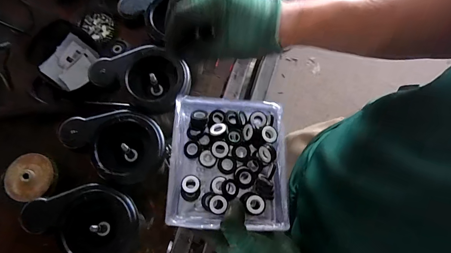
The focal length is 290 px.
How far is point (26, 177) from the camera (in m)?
0.544
